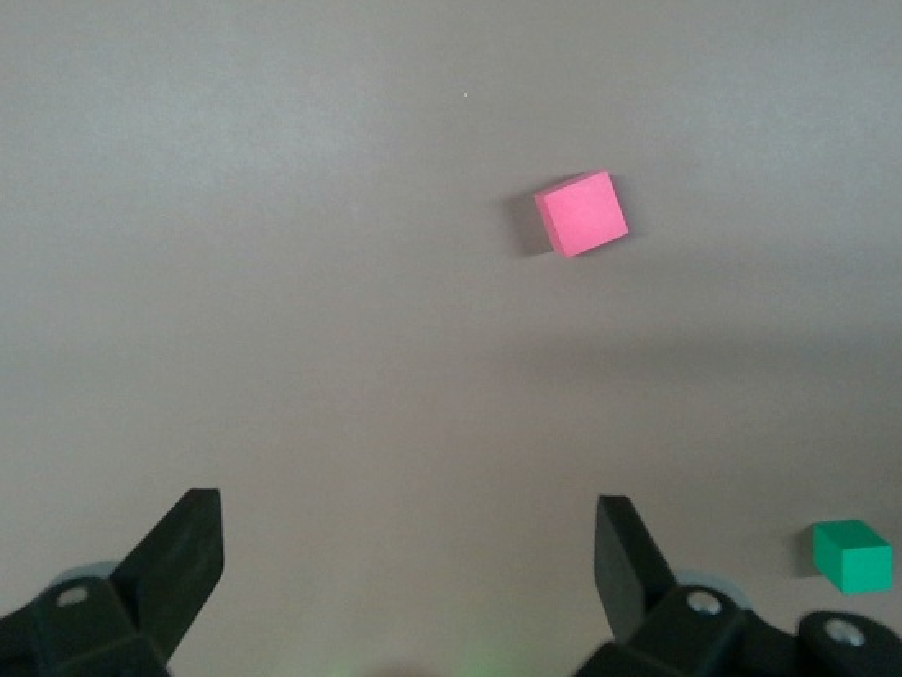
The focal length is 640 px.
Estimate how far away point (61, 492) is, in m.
0.66
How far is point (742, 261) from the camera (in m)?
0.62
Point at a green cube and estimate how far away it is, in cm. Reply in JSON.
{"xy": [851, 556], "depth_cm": 62.7}
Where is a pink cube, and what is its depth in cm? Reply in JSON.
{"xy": [583, 210], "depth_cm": 55.7}
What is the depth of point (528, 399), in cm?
64.9
